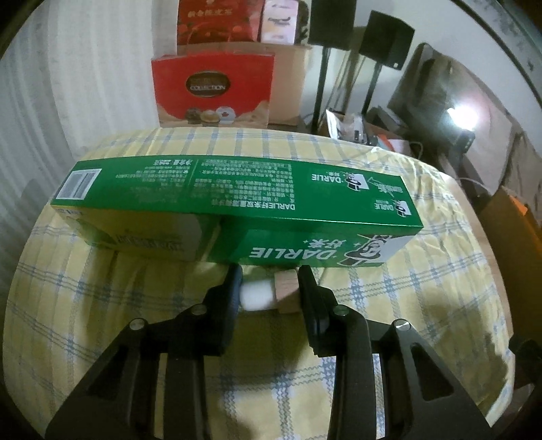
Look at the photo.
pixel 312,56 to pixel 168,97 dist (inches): 23.8
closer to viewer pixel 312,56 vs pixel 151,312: pixel 151,312
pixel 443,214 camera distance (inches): 7.1
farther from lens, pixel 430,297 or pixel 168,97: pixel 168,97
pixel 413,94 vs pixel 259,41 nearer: pixel 259,41
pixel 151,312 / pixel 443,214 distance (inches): 11.5
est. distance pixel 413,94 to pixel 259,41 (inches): 28.9
